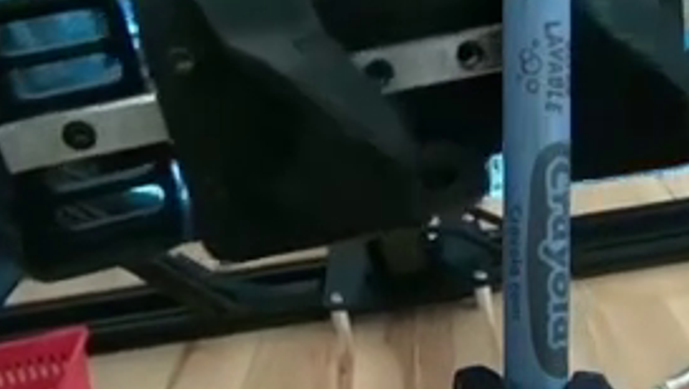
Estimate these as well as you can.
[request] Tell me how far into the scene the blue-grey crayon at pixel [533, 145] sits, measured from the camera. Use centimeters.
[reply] 9.8 cm
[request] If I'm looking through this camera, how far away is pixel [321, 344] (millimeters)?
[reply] 592 mm
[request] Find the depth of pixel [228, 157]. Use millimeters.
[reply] 159 mm
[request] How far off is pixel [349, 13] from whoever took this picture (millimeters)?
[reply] 174 mm
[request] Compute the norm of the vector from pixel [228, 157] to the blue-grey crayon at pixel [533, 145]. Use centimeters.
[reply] 7.5 cm
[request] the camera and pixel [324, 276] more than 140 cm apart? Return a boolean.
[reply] False
